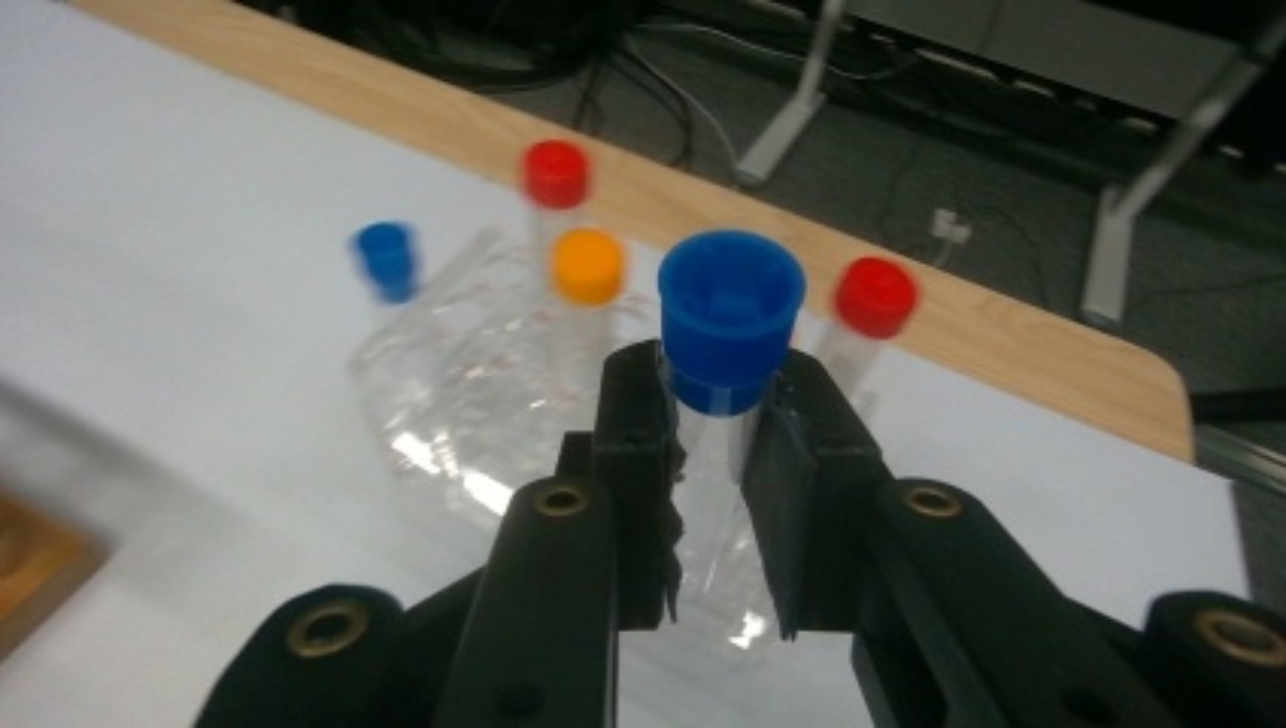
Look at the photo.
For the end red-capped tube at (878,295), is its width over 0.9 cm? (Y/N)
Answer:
Y
